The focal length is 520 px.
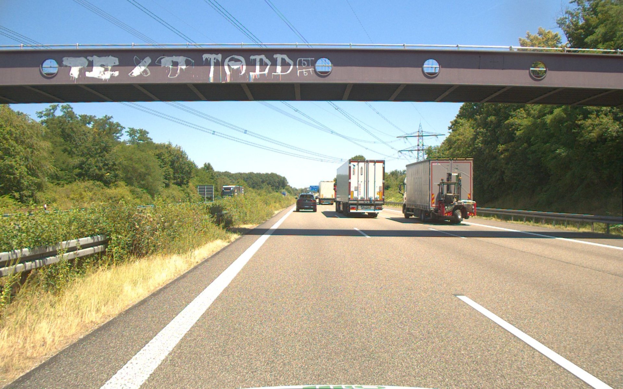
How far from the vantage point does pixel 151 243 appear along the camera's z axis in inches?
463

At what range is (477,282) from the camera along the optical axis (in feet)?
31.5

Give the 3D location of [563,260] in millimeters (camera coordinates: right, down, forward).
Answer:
(6129, 1647, 13025)

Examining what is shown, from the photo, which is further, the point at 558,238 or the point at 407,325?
the point at 558,238

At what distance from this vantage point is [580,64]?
64.0 ft

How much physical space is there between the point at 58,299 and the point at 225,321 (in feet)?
7.93

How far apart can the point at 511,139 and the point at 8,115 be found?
168ft

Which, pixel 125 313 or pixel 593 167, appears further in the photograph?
pixel 593 167

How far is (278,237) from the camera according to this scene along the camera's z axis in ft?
64.1

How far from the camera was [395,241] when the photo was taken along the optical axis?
18517 millimetres

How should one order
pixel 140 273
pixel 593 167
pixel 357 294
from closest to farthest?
pixel 357 294 < pixel 140 273 < pixel 593 167

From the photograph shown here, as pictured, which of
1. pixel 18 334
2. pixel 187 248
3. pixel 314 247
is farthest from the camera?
pixel 314 247

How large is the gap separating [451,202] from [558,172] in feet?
44.7

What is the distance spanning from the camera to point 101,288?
7.68 m

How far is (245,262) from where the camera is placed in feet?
40.1

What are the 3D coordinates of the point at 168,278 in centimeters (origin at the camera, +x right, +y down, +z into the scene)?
(-269, 151, 952)

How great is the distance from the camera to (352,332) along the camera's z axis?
19.7 feet

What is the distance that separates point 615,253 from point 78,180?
7398 cm

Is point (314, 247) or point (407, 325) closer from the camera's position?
point (407, 325)

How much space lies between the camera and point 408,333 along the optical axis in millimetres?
5972

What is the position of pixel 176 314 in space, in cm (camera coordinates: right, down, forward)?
(-179, 151, 672)

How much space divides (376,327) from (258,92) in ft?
52.6

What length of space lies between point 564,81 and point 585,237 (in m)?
5.94
